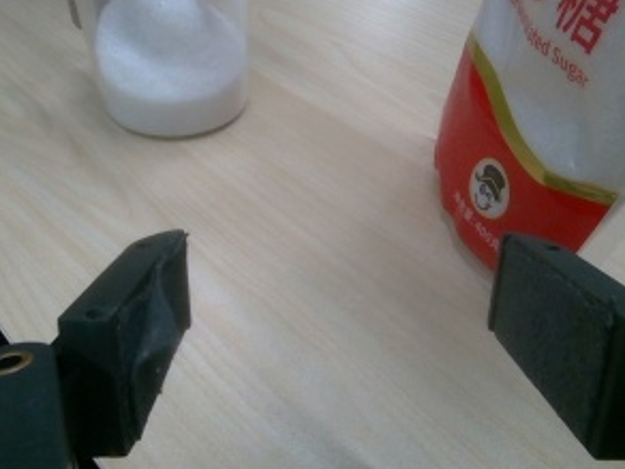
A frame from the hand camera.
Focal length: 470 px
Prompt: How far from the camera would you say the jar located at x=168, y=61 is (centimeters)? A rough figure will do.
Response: 21

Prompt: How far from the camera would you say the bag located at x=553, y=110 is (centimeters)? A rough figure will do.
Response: 14

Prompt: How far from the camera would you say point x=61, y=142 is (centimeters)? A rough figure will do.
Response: 23

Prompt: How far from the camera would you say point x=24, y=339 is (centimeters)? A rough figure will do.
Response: 16

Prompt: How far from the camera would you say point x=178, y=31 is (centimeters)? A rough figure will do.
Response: 20

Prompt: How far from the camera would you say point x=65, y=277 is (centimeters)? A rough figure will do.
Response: 18

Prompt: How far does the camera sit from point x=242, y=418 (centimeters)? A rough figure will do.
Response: 15

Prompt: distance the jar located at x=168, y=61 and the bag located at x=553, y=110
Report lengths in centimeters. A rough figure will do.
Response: 16

